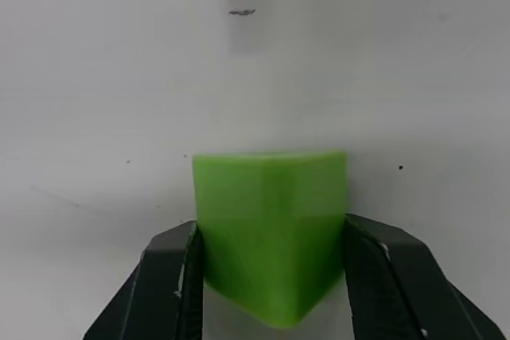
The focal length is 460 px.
> Width of the lime green block please. (Unit: inches) Round it.
Approximately 1 in.
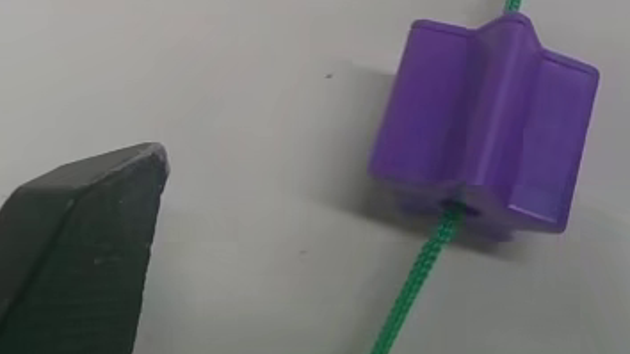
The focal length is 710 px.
> Width of the purple block please. (Unit: inches) Round it.
Approximately 1 in.
